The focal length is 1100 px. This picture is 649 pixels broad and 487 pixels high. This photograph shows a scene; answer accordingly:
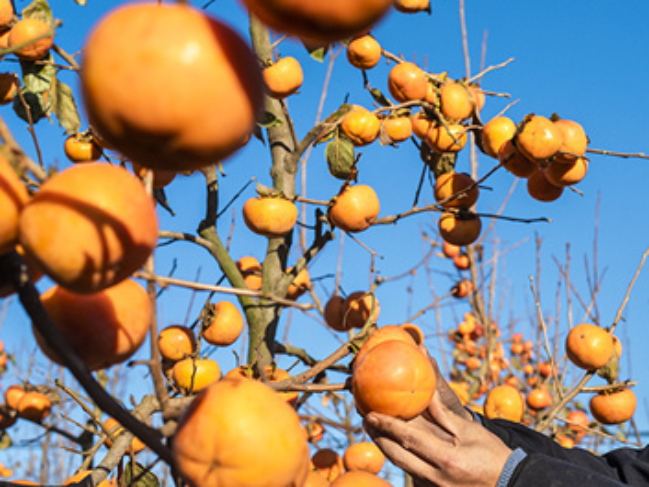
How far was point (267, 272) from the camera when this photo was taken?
104 inches

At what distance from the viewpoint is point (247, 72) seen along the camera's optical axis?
0.94 m

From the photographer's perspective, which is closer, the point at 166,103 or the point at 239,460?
the point at 166,103

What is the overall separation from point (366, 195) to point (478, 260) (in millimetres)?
2633

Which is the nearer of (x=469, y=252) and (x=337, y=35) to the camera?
(x=337, y=35)

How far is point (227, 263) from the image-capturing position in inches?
103

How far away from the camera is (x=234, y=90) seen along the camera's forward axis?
93 cm

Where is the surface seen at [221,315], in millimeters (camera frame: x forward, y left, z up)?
(2543, 224, -160)

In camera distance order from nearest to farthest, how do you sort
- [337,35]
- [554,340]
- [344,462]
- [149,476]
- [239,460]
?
[337,35] → [239,460] → [149,476] → [344,462] → [554,340]

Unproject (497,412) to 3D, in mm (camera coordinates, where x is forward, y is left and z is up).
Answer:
(2557, -406, -397)

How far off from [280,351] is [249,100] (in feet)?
5.72

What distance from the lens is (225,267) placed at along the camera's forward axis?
2604 mm

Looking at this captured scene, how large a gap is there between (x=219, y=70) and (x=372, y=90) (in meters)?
1.60

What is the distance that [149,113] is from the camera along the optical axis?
0.92 m

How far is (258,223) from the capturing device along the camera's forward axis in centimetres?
243

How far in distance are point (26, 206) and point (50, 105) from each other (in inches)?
27.8

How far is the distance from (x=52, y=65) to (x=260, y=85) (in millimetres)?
842

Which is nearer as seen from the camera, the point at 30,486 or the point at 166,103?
the point at 166,103

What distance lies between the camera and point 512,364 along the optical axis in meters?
6.02

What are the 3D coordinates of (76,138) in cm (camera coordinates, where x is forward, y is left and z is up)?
(214, 45, 20)

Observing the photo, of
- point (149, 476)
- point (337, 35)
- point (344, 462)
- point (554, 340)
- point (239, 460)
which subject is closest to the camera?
point (337, 35)

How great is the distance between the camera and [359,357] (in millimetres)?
1647

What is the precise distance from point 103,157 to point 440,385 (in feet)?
2.58
